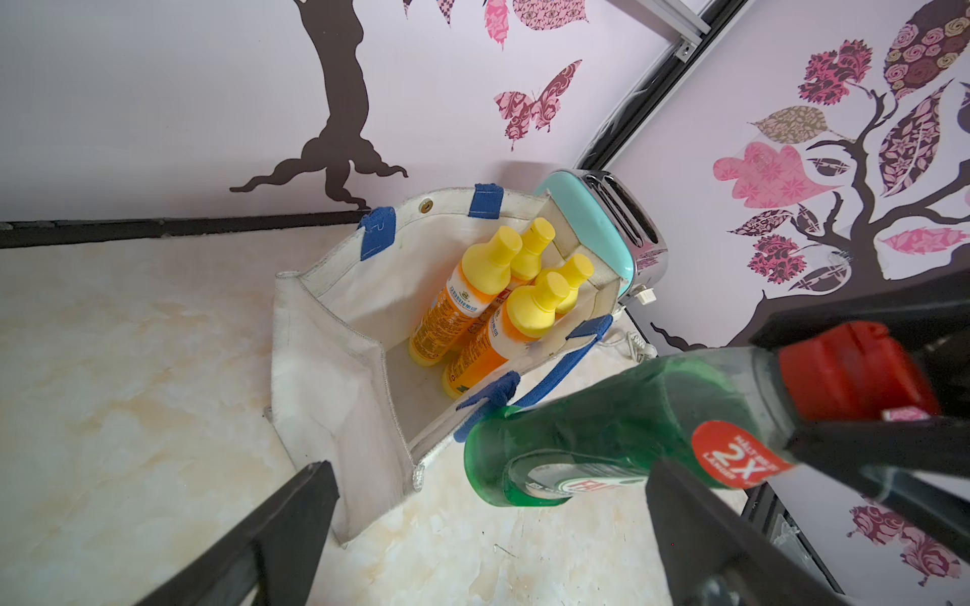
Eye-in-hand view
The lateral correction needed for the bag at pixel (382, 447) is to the left.
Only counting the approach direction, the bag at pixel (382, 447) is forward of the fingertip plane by 9 cm.
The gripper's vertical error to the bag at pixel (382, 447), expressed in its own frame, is 9 cm down.
